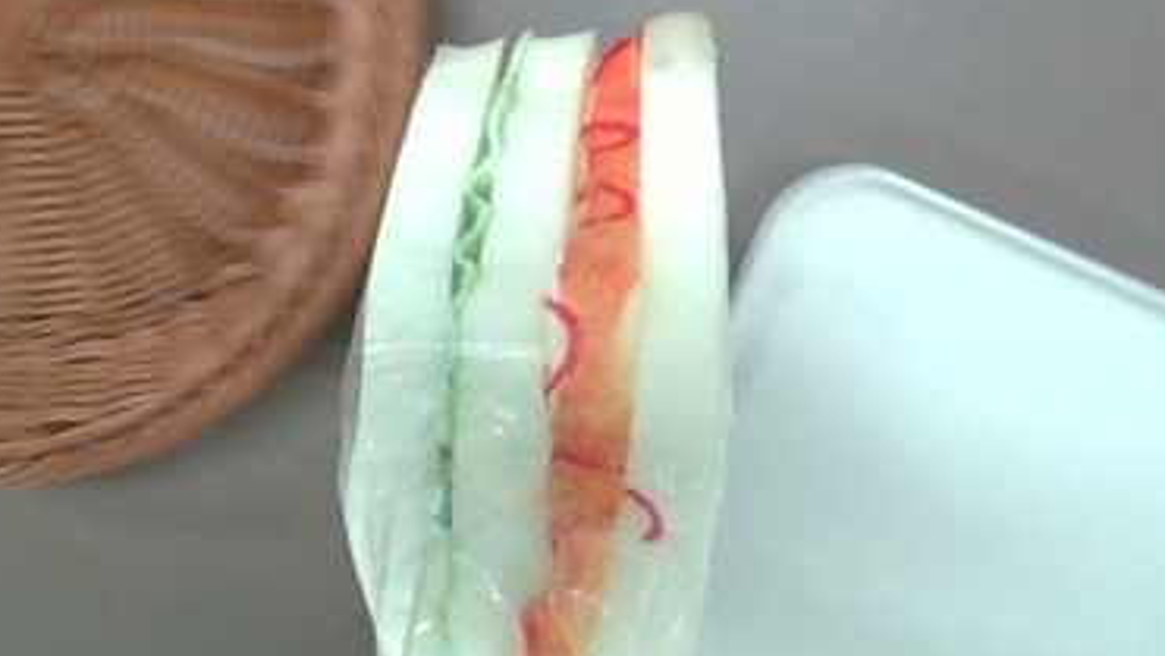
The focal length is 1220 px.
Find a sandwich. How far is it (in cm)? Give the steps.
Pixel: (541, 437)
Edge pixels: (353, 553), (708, 553)
Size in pixels = 708 - 353 = 355 px
Actual size ≈ 4.2 cm
Distance = focal length × actual size / size in pixels = 1220 × 4.2 / 355 = 14.4 cm
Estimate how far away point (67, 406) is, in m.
0.398
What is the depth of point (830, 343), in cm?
42.1
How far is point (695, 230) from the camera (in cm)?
16.7
